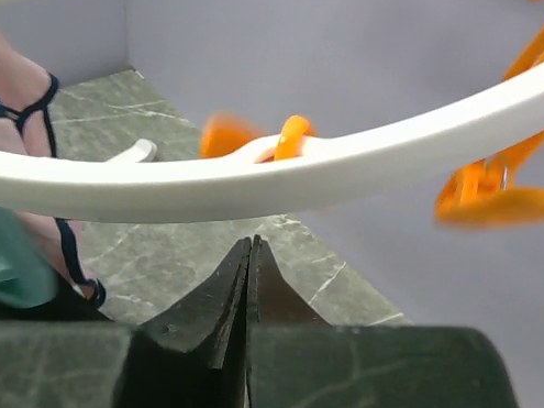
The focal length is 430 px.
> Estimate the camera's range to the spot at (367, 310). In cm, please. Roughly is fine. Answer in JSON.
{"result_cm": 52}
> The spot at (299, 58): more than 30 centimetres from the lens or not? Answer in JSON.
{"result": true}
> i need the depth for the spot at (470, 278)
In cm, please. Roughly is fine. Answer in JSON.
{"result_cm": 45}
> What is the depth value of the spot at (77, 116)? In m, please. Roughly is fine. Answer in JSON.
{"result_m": 0.68}
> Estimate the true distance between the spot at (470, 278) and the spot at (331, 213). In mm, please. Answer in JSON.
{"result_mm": 185}
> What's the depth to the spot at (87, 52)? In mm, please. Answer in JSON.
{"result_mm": 751}
